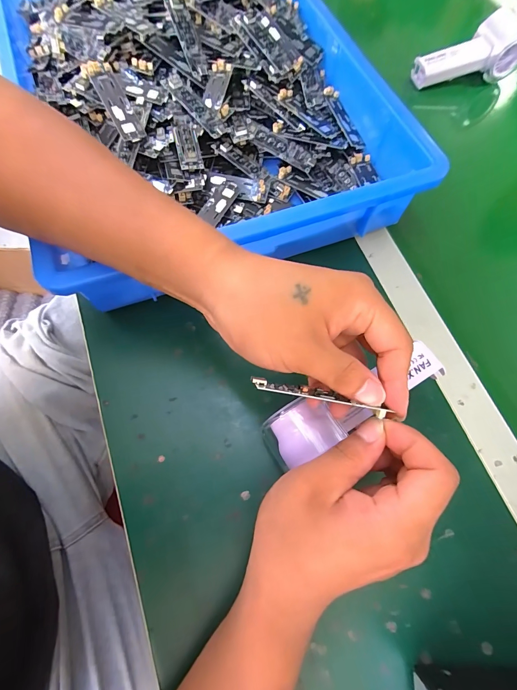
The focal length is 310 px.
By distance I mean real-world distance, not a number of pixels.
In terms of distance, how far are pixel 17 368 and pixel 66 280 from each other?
0.231 meters

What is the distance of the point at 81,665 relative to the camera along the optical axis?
31.4 cm

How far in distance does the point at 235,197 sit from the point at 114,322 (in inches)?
7.24

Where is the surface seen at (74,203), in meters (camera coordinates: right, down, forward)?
(-0.109, -0.083, 0.195)

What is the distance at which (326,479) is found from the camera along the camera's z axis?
6.92 inches

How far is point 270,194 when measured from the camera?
361 millimetres

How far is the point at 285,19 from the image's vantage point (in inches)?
15.98

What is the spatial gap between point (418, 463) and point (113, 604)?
1.264 ft

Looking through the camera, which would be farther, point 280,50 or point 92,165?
point 280,50

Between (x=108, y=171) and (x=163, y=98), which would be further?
(x=163, y=98)

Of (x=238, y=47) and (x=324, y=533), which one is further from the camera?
(x=238, y=47)

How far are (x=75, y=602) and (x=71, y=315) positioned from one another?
0.335 meters

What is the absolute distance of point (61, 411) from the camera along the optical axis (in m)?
0.392

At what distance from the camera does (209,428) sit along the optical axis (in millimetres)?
274

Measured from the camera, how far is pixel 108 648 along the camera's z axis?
12.82 inches

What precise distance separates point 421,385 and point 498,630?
0.191 metres

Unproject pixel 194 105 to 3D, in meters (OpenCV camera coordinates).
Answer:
(-0.069, -0.261, 0.365)

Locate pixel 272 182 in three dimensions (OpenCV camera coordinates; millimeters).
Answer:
(16, -178, 361)

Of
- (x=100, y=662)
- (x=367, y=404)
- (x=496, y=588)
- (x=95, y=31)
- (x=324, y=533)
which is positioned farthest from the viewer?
(x=95, y=31)

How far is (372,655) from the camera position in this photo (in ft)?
0.689

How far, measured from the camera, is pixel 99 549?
36.4cm

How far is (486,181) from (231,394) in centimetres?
100.9

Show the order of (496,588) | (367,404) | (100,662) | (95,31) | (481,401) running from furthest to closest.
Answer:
1. (95,31)
2. (100,662)
3. (481,401)
4. (496,588)
5. (367,404)
